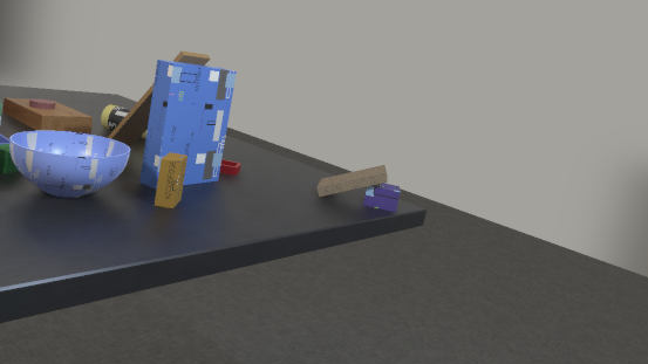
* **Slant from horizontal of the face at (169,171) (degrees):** 90°
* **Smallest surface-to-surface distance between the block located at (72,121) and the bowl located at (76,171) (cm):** 26.2 cm
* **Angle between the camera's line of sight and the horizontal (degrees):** 13°
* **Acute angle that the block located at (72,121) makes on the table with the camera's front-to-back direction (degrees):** 54°
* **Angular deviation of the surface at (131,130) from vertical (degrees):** 40°
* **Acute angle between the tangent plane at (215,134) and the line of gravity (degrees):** 0°
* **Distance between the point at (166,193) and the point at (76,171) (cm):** 10.6 cm
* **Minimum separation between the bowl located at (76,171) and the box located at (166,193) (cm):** 3.9 cm
